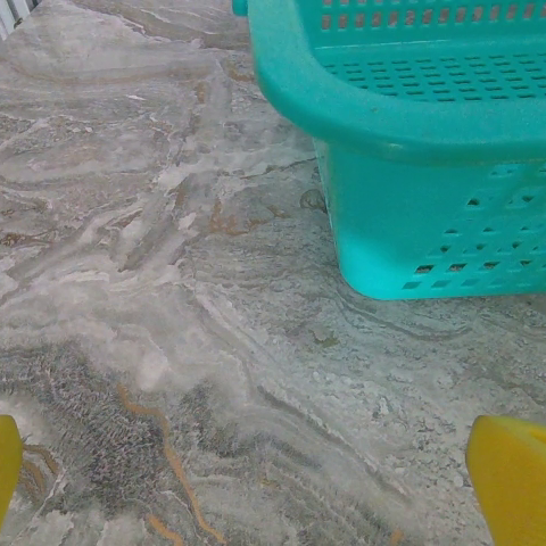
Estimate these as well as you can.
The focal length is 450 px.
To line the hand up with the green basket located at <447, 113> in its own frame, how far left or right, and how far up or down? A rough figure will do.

right 4 centimetres / up 6 centimetres

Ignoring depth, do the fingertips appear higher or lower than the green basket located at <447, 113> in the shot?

lower

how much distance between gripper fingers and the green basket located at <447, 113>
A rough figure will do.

7 centimetres

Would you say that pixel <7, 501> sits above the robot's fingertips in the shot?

no

